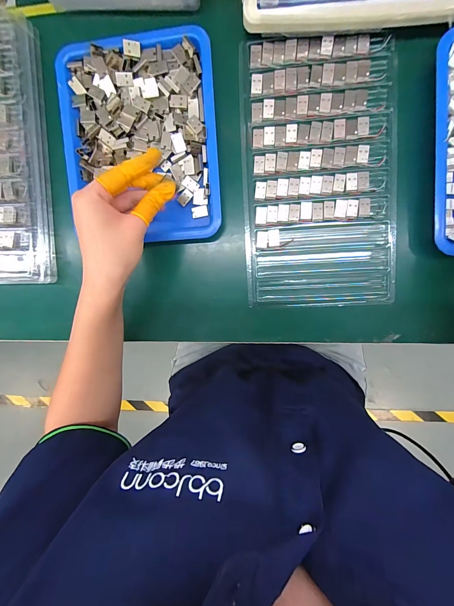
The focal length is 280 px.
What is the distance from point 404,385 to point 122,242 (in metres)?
1.123

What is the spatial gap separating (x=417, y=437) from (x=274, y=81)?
1.108 m

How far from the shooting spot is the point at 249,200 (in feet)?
1.064

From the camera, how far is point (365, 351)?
1.082 metres

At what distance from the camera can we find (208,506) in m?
0.176

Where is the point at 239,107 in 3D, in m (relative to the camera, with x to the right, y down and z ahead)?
(0.014, -0.222, 0.318)

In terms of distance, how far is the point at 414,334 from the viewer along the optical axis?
0.326 m

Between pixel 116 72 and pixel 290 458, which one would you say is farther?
pixel 116 72

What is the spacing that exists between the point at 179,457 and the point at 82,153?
332mm

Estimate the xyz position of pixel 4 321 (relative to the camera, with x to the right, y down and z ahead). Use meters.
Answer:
(-0.294, 0.024, 0.369)

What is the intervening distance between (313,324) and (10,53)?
45.9 cm

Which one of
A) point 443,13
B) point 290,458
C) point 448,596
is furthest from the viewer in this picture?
point 443,13

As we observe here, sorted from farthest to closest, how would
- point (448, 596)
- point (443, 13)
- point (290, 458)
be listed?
point (443, 13) → point (290, 458) → point (448, 596)

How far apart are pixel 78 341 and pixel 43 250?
14.5 cm

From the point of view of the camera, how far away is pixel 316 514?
161 millimetres

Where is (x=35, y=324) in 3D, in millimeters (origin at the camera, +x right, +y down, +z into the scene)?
(-245, 27, 357)

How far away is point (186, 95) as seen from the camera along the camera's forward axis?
0.302m

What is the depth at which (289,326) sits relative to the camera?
34.1 centimetres

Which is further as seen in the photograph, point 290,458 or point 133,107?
point 133,107

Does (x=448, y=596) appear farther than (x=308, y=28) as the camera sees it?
No

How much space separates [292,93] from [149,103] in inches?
6.18

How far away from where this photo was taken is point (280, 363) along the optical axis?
1.279 feet

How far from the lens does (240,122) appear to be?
319mm
